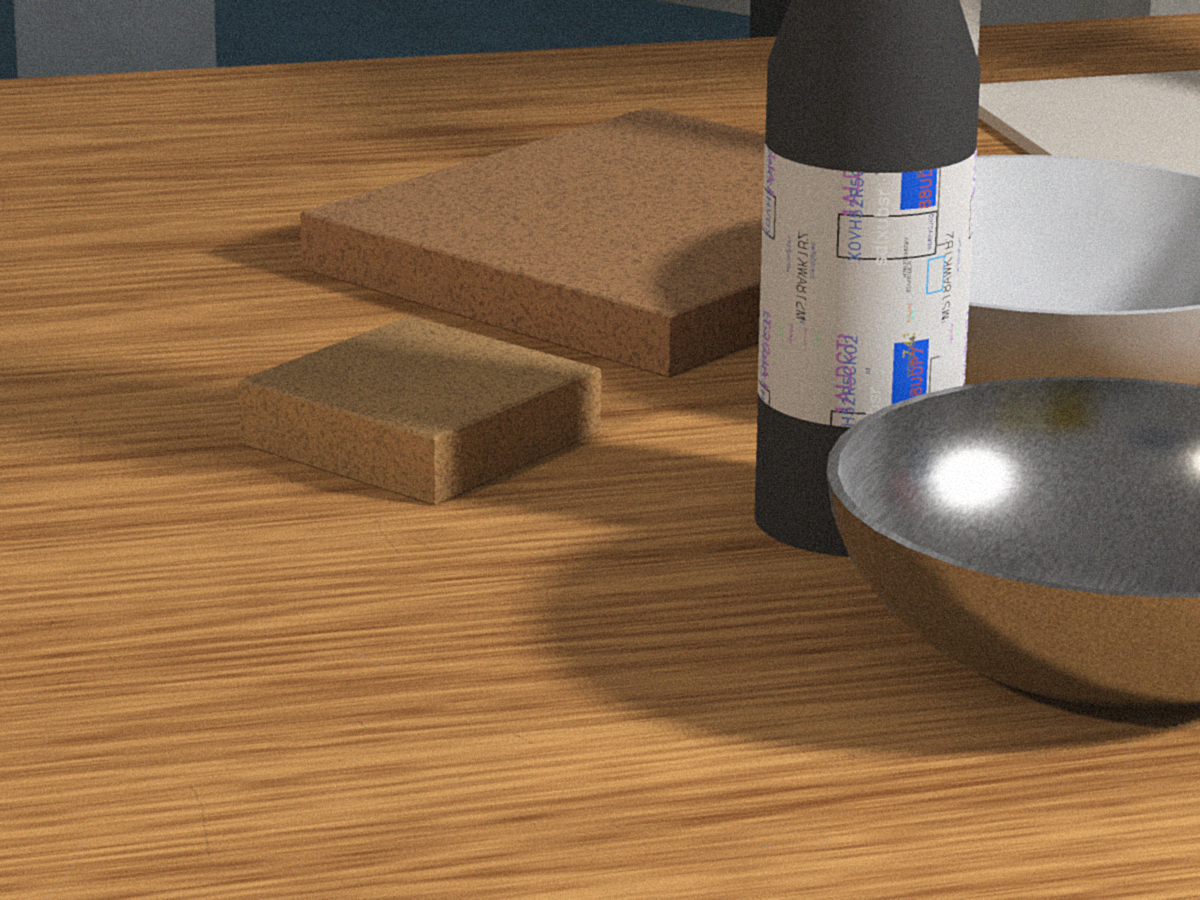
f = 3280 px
**How long would a straight line from the box at pixel <420, 408> to the spot at pixel <636, 229> be, in mm? Format: JSON**
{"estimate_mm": 196}

**How long would a straight line from the spot at pixel <765, 161> to the spot at pixel <283, 411> be, in mm? Format: JSON**
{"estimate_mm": 178}

**How long would a straight line from the spot at pixel <702, 358> to the spot at pixel <373, 277> be, in mm? Format: JSON**
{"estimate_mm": 137}

**How long would a straight line from the spot at pixel <788, 95> to the spot at pixel <452, 17> be, in mm? Format: JSON**
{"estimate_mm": 4075}

